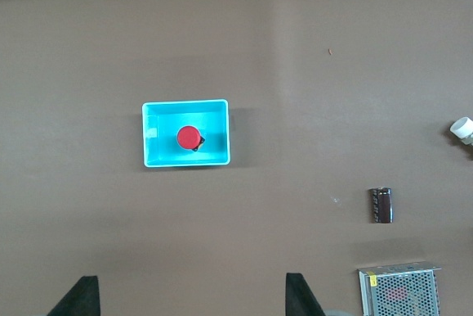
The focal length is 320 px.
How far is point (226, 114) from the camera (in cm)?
52.7
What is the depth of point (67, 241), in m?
0.604
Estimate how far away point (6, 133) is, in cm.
61.0
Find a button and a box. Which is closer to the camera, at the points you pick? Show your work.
Button: pixel (188, 136), depth ≈ 51.5 cm
Box: pixel (218, 110), depth ≈ 57.6 cm
Depths: 51.5 < 57.6
Answer: button
